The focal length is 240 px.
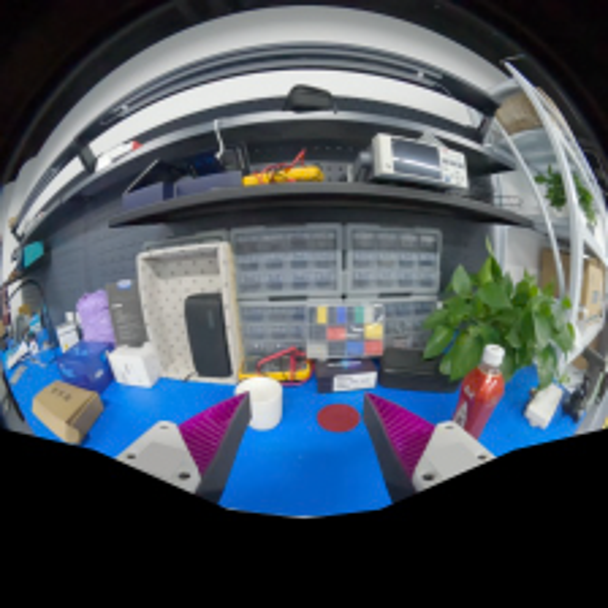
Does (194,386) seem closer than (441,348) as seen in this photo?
No

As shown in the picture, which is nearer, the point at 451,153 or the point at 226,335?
the point at 451,153

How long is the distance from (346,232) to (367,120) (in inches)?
12.40

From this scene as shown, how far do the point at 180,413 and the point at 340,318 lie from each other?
446 millimetres

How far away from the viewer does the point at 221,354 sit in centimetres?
55.3

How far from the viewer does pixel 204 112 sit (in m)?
0.499

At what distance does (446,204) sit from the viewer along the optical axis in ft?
1.434

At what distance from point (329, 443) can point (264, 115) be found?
755 mm

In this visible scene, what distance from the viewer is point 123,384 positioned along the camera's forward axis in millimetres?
508

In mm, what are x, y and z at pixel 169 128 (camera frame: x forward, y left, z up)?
(520, 456, 583)

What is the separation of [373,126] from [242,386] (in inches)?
27.48

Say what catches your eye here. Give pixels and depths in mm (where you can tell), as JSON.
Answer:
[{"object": "white cup", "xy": [261, 403]}, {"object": "red round coaster", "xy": [337, 419], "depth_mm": 438}, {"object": "green potted plant", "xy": [500, 316], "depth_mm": 367}, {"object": "cardboard box", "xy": [66, 411]}, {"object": "blue table", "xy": [299, 462], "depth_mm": 332}]

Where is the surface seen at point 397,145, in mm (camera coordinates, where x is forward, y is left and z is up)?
(342, -171, 292)

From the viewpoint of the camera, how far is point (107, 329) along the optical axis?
0.606m

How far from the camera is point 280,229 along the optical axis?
563 millimetres

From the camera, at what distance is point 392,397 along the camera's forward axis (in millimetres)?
495

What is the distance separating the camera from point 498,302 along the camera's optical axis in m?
0.361

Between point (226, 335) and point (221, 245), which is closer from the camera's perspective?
point (221, 245)
